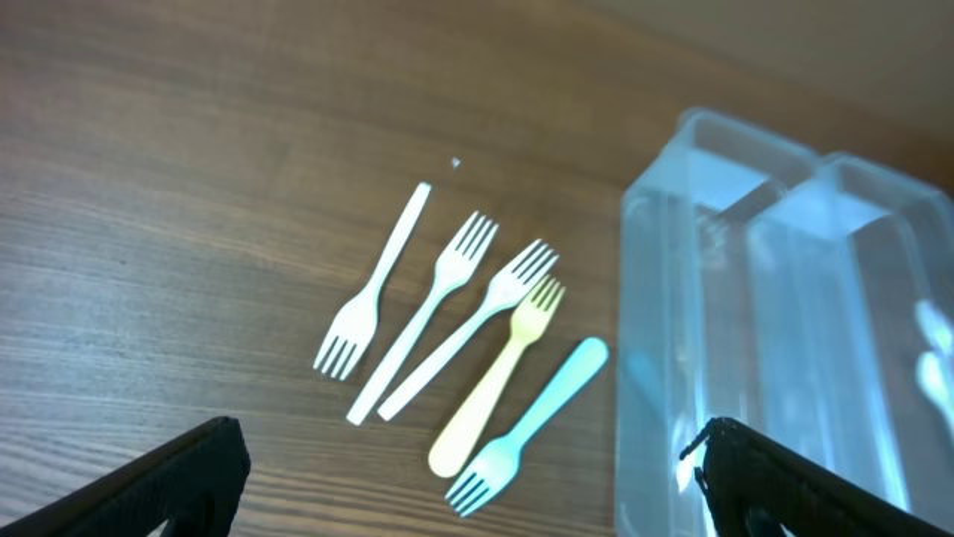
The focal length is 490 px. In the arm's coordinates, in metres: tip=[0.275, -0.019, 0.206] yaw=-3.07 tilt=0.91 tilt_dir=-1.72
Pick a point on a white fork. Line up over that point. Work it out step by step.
White fork: pixel (462, 255)
Where the gripper would land: (370, 470)
Offset right in the picture ~ 0.053 m
Offset up in the picture ~ 0.150 m
Picture right, in the arm's axes = (cos(yaw), sin(yaw)) = (cos(-3.07), sin(-3.07)) = (-0.997, -0.072)
Picture up, in the arm's axes = (-sin(yaw), cos(yaw)) = (0.072, -0.997)
Move = offset right * picture right + offset up * picture up = 0.053 * (-0.997, -0.072) + 0.150 * (0.072, -0.997) = (-0.042, -0.153) m
Goal = tip + move = (0.275, -0.019) + (-0.042, -0.153) = (0.233, -0.172) m
Distance to move = sqrt((-0.042)**2 + (-0.153)**2) = 0.159 m
Lined up already (within 0.02 m)? 0.159 >= 0.02, so no
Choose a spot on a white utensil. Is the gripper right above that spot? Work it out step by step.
White utensil: pixel (349, 336)
Where the gripper would land: (370, 470)
Offset right in the picture ~ -0.021 m
Offset up in the picture ~ 0.080 m
Picture right, in the arm's axes = (cos(yaw), sin(yaw)) = (cos(-3.07), sin(-3.07)) = (-0.997, -0.072)
Picture up, in the arm's axes = (-sin(yaw), cos(yaw)) = (0.072, -0.997)
Move = offset right * picture right + offset up * picture up = -0.021 * (-0.997, -0.072) + 0.080 * (0.072, -0.997) = (0.027, -0.078) m
Goal = tip + move = (0.275, -0.019) + (0.027, -0.078) = (0.302, -0.097) m
Distance to move = sqrt(0.027**2 + (-0.078)**2) = 0.083 m
Lined up (within 0.02 m)? 0.083 >= 0.02, so no
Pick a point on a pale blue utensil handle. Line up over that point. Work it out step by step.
Pale blue utensil handle: pixel (588, 358)
Where the gripper would land: (370, 470)
Offset right in the picture ~ 0.148 m
Offset up in the picture ~ 0.079 m
Picture right, in the arm's axes = (cos(yaw), sin(yaw)) = (cos(-3.07), sin(-3.07)) = (-0.997, -0.072)
Picture up, in the arm's axes = (-sin(yaw), cos(yaw)) = (0.072, -0.997)
Move = offset right * picture right + offset up * picture up = 0.148 * (-0.997, -0.072) + 0.079 * (0.072, -0.997) = (-0.142, -0.089) m
Goal = tip + move = (0.275, -0.019) + (-0.142, -0.089) = (0.133, -0.108) m
Distance to move = sqrt((-0.142)**2 + (-0.089)**2) = 0.168 m
Lined up already (within 0.02 m)? 0.168 >= 0.02, so no
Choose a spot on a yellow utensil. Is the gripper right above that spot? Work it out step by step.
Yellow utensil: pixel (458, 437)
Where the gripper would land: (370, 470)
Offset right in the picture ~ 0.052 m
Offset up in the picture ~ 0.019 m
Picture right, in the arm's axes = (cos(yaw), sin(yaw)) = (cos(-3.07), sin(-3.07)) = (-0.997, -0.072)
Picture up, in the arm's axes = (-sin(yaw), cos(yaw)) = (0.072, -0.997)
Move = offset right * picture right + offset up * picture up = 0.052 * (-0.997, -0.072) + 0.019 * (0.072, -0.997) = (-0.050, -0.023) m
Goal = tip + move = (0.275, -0.019) + (-0.050, -0.023) = (0.225, -0.042) m
Distance to move = sqrt((-0.050)**2 + (-0.023)**2) = 0.055 m
Lined up (within 0.02 m)? 0.055 >= 0.02, so no
